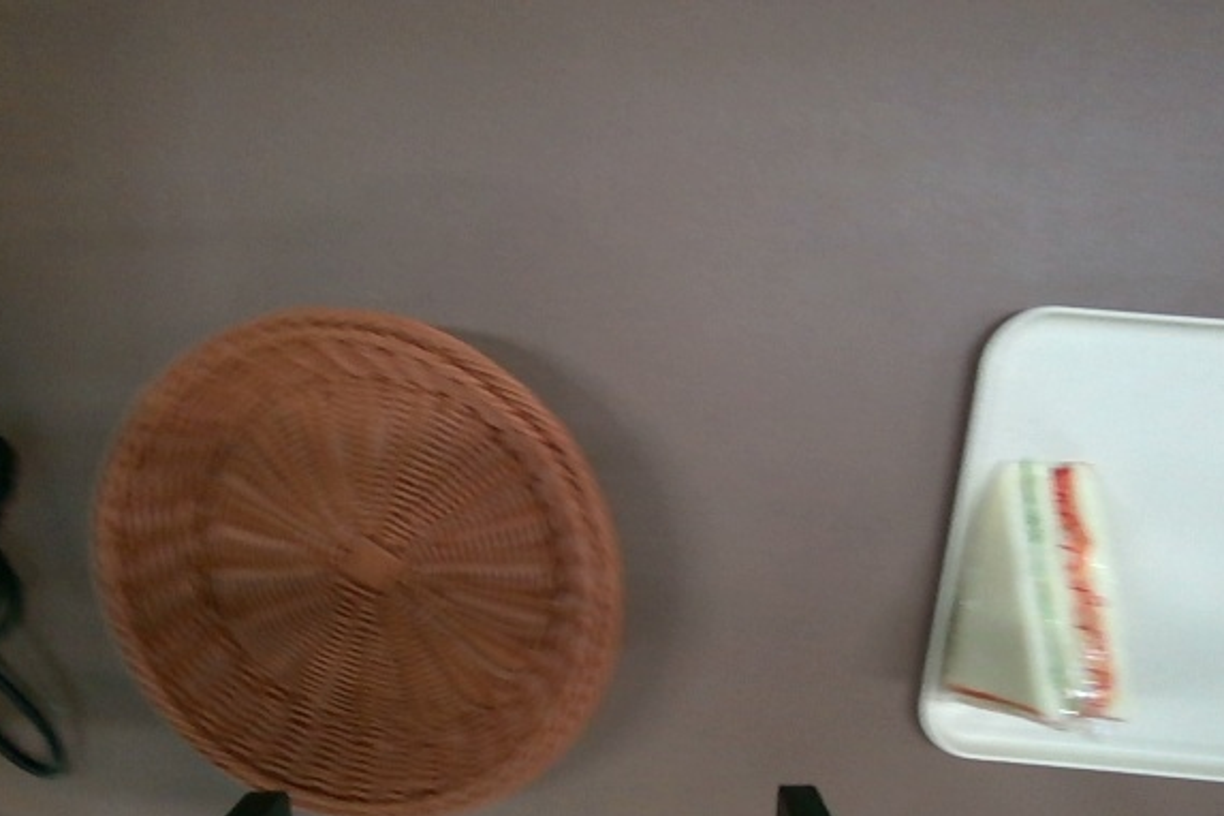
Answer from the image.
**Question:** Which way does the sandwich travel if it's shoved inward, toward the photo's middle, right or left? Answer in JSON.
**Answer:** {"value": "left"}

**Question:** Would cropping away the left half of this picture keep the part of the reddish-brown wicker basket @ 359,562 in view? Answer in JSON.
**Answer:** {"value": "no"}

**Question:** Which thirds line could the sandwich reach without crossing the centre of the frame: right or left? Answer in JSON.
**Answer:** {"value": "right"}

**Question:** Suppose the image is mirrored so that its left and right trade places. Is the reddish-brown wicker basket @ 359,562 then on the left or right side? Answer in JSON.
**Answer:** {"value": "right"}

